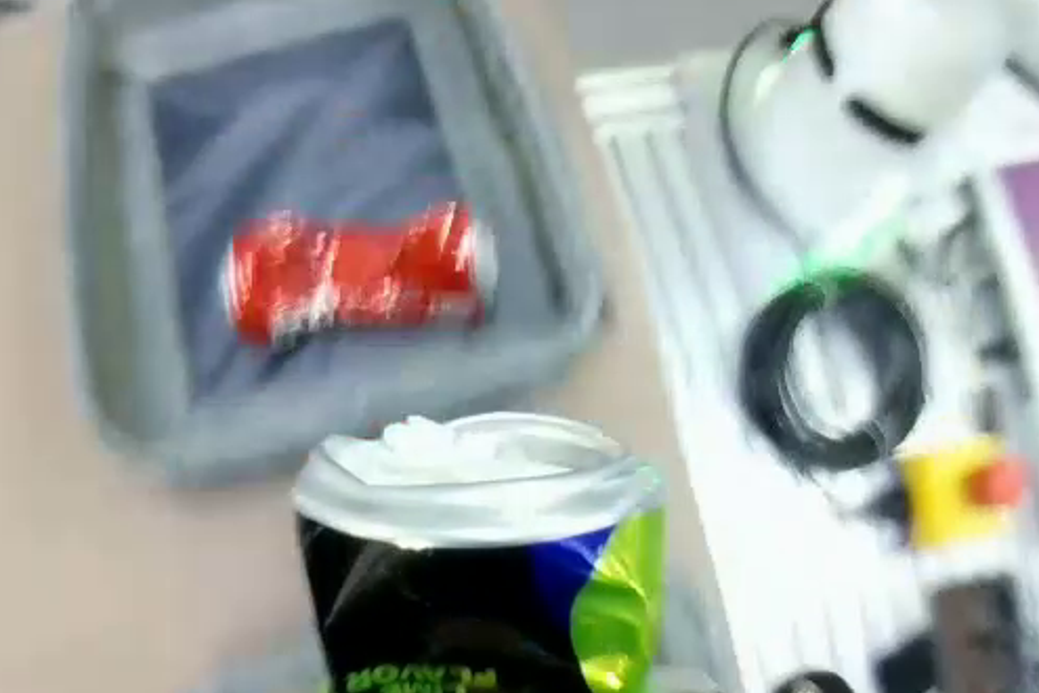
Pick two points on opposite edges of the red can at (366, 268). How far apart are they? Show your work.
Actual size ≈ 12.6 cm
Opposite edges: (224, 284), (491, 255)
Apparent size = √((491 − 224)² + (284 − 255)²) = 269 px
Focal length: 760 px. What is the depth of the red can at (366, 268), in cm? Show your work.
Distance = focal length × actual size ÷ apparent size = 760 × 12.6 ÷ 269 = 35.6 cm
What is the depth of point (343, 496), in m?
0.113
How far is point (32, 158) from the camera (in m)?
0.406
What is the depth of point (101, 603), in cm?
35.7
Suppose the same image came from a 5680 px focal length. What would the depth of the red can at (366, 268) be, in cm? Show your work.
Distance = focal length × actual size ÷ apparent size = 5680 × 12.6 ÷ 269 = 266.1 cm
